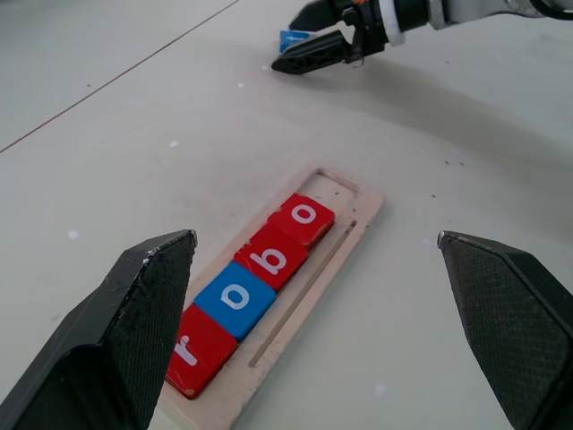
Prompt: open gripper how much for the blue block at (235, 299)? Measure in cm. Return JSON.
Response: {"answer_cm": 3.2}

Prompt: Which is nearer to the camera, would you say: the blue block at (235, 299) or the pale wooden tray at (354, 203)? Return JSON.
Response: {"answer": "blue block"}

